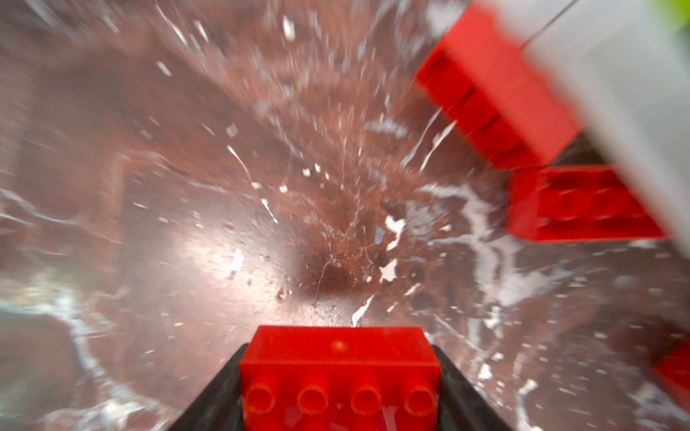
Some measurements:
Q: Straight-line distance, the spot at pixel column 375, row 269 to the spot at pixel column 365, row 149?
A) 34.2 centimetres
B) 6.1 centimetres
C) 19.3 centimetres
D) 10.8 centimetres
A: B
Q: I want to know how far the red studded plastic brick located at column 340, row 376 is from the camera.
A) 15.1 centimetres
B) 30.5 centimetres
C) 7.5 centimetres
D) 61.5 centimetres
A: C
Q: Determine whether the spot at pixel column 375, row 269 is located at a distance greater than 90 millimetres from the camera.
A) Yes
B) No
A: A
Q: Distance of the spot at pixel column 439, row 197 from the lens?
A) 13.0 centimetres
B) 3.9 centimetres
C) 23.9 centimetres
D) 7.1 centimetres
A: A
